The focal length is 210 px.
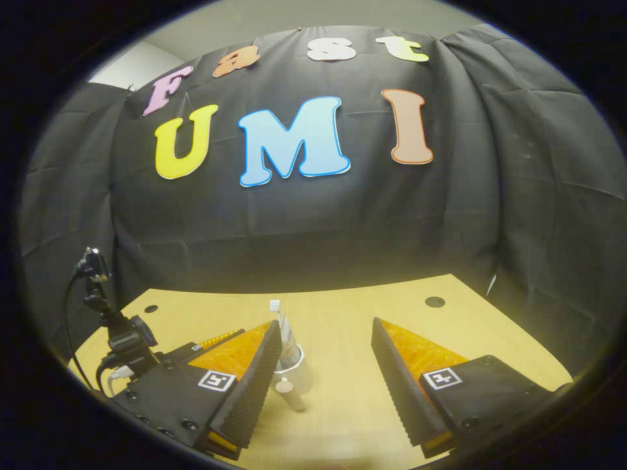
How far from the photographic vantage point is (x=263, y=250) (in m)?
0.634

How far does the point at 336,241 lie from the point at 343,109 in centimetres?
45.2

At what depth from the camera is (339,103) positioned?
0.499m

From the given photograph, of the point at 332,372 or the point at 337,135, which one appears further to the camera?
the point at 337,135

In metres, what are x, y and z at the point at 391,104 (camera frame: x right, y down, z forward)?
(0.225, -0.453, 0.481)

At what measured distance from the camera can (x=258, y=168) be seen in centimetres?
57.7

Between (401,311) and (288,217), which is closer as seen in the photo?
(401,311)

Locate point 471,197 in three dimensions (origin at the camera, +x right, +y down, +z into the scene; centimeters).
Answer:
(51.4, -14.6, 52.7)

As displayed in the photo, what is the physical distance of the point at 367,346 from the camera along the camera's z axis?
0.319m

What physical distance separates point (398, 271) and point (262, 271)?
17.10 inches

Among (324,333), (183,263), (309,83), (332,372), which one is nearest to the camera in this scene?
(332,372)

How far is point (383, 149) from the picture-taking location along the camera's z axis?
1.716 feet

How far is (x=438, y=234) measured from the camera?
57.8 centimetres

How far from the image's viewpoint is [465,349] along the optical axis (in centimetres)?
23.7

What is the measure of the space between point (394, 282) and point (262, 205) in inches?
19.50

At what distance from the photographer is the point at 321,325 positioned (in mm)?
413

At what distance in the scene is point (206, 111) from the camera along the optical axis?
0.543 meters

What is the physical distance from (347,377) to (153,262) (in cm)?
86.8

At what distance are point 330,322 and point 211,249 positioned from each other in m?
0.477

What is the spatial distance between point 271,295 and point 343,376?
379 mm

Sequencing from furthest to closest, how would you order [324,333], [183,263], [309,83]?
[183,263] → [309,83] → [324,333]

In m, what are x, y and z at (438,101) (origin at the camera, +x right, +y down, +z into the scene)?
(0.407, -0.522, 0.465)

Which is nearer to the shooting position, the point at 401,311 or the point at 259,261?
the point at 401,311
